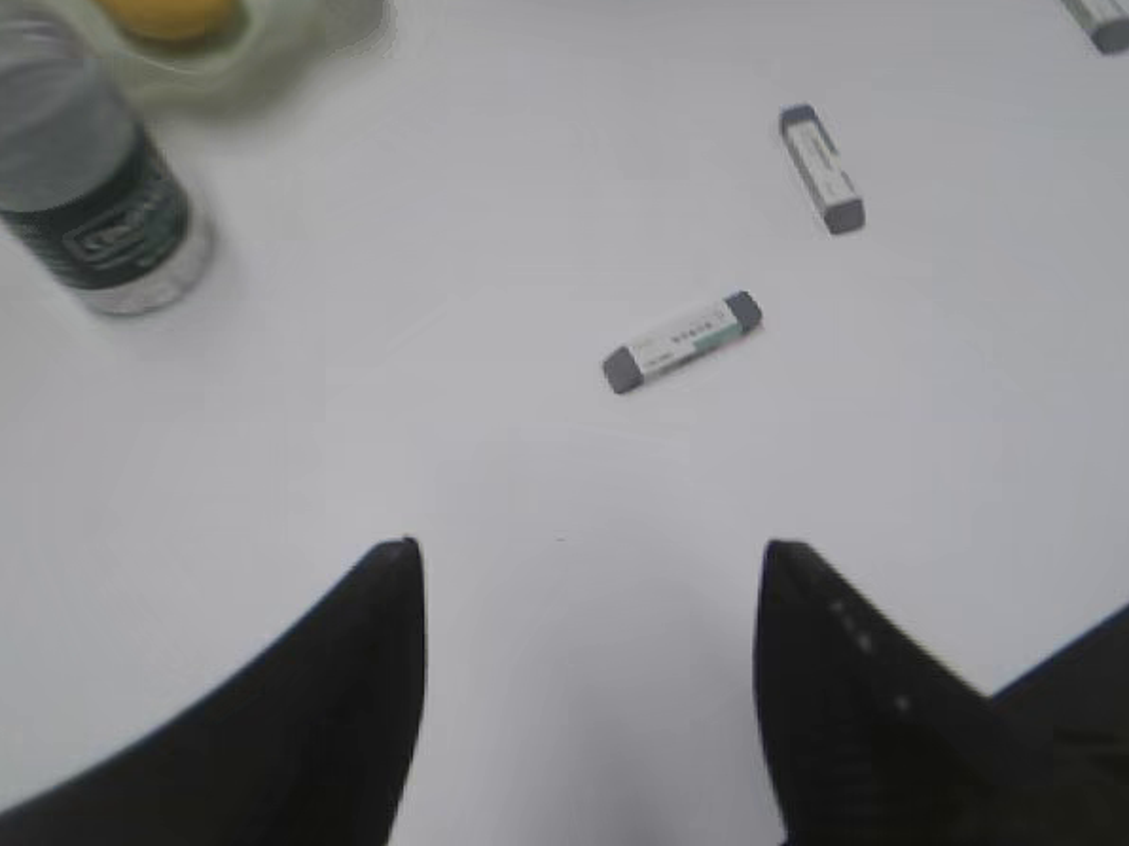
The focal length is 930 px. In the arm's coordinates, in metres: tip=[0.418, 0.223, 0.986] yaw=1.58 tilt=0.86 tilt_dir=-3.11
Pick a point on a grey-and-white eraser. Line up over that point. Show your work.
Grey-and-white eraser: at (815, 154)
Where the gripper would land: (593, 760)
Gap right in the picture ~ 0.096 m
Gap up in the picture ~ 0.238 m
Picture right, in the arm's axes = (cos(yaw), sin(yaw)) = (cos(1.58), sin(1.58)) = (-0.009, 1.000)
Picture up, in the arm's axes = (-sin(yaw), cos(yaw)) = (-1.000, -0.009)
Move = gap right * picture right + gap up * picture up = 0.096 * (-0.009, 1.000) + 0.238 * (-1.000, -0.009) = (-0.239, 0.094) m
Goal = tip + move = (0.418, 0.223) + (-0.239, 0.094) = (0.179, 0.317) m
Length of the move = sqrt((-0.239)**2 + 0.094**2) = 0.257 m
Lined up to begin with (within 0.02 m)? 0.257 >= 0.02, so no
